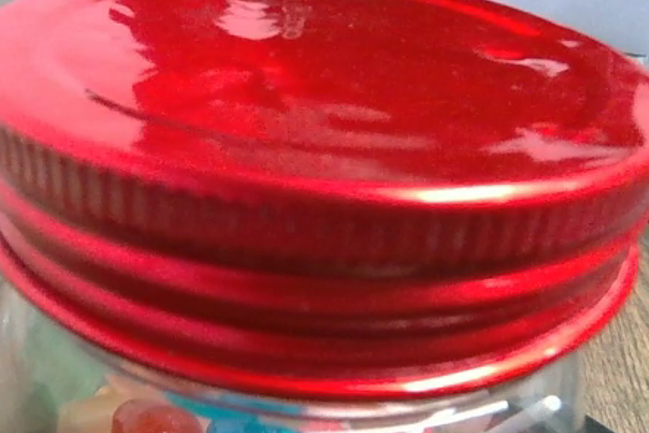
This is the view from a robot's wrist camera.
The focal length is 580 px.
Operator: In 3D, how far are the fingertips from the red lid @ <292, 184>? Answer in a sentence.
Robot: The red lid @ <292, 184> lies roughly 6.7 centimeters from the fingertips.
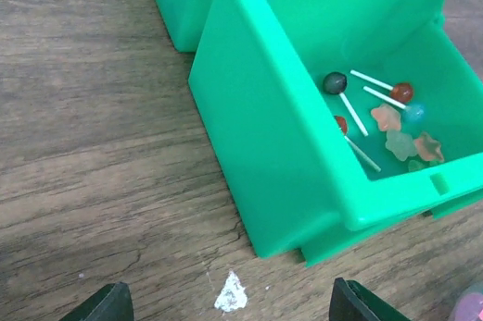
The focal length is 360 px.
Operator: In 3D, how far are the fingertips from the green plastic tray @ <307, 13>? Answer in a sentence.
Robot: The green plastic tray @ <307, 13> lies roughly 14.7 centimeters from the fingertips.
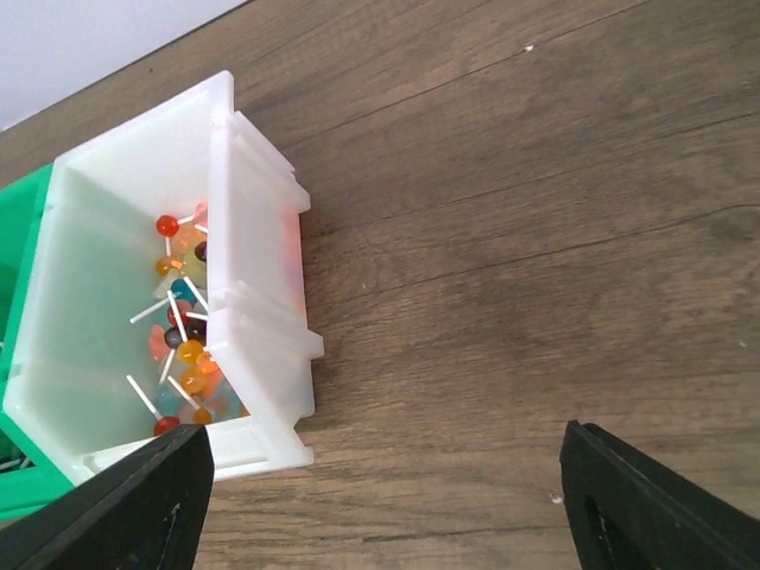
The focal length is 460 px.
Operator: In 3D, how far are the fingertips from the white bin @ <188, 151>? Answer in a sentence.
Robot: The white bin @ <188, 151> lies roughly 22.0 centimeters from the fingertips.
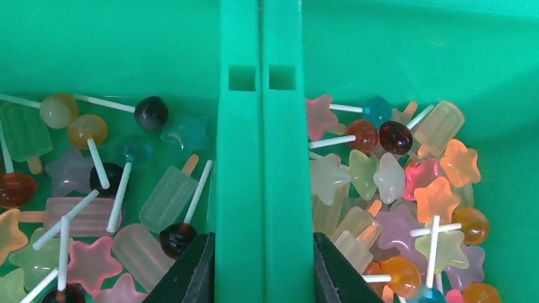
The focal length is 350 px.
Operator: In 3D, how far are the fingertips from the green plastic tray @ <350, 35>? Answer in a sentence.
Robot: The green plastic tray @ <350, 35> lies roughly 7.9 centimeters from the fingertips.
